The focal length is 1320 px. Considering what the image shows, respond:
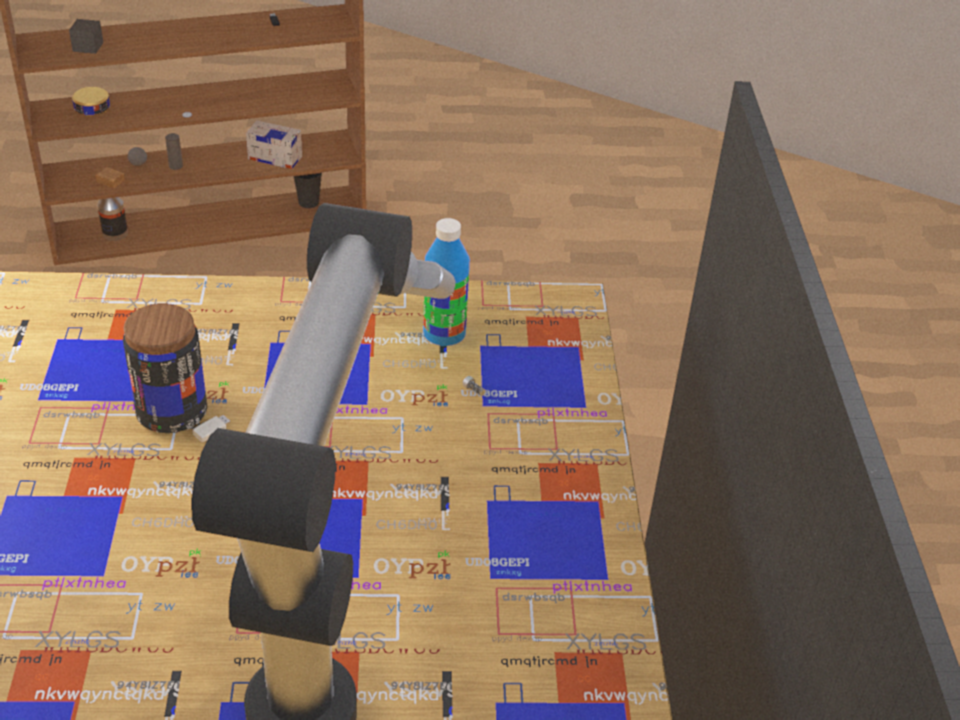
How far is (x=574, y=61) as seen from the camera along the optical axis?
407.5 cm

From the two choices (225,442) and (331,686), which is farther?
(331,686)

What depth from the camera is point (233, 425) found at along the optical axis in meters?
1.599

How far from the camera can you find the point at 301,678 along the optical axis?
3.964 feet

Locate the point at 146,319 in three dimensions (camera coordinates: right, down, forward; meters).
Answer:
(-0.384, -0.047, 1.523)

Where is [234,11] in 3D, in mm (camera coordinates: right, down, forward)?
(-815, -1156, 4390)

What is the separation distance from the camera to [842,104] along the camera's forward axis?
12.220ft

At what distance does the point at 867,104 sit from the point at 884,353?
0.840 metres

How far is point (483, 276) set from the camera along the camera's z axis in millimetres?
3383

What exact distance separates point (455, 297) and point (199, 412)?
349 mm

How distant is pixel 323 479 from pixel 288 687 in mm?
295

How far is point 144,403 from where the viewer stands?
1550 millimetres

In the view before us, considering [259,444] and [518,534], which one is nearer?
[259,444]

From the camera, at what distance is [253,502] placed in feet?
3.233

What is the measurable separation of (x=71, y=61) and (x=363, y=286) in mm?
2040

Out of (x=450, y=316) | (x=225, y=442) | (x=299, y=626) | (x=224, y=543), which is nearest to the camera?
(x=225, y=442)

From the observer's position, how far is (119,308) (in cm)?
175.3

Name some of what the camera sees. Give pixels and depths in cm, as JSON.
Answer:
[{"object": "jar", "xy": [165, 368], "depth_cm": 150.9}, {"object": "bottle", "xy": [453, 309], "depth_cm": 168.8}]
